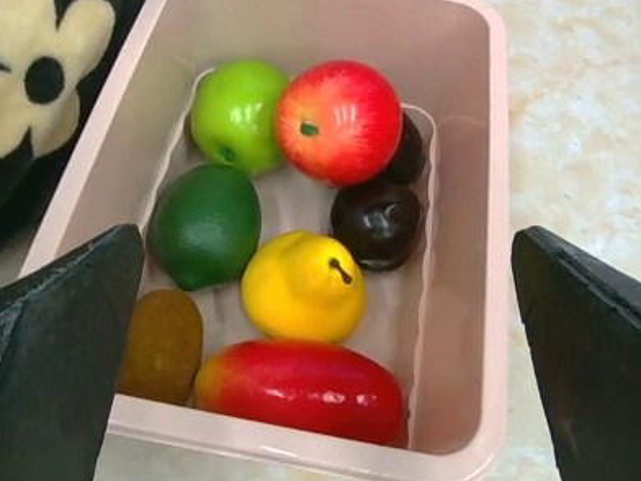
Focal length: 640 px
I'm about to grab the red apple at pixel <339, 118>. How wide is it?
around 7.6 centimetres
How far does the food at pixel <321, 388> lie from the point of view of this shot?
around 32.9 centimetres
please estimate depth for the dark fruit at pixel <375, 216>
around 40.9 centimetres
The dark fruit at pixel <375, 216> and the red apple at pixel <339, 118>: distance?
around 7.3 centimetres
